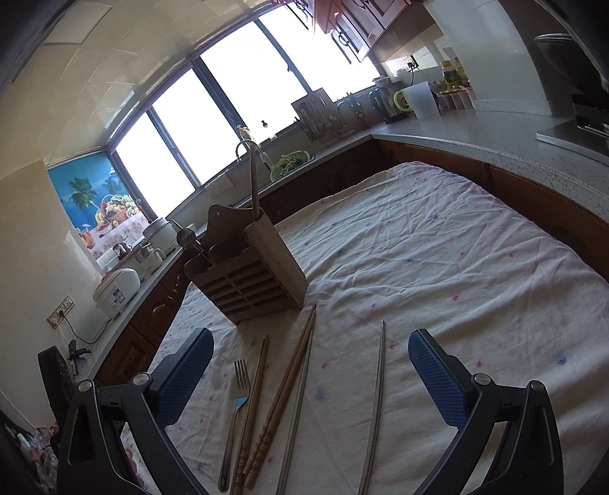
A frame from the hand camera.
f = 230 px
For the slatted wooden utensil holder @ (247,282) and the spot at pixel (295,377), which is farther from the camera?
slatted wooden utensil holder @ (247,282)
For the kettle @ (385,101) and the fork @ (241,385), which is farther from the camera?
kettle
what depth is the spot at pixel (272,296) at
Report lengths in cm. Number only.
33.1
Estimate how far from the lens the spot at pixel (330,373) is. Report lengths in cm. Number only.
22.2
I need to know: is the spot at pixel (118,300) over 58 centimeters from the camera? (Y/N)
Y
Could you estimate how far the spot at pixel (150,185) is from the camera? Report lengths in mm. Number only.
1970
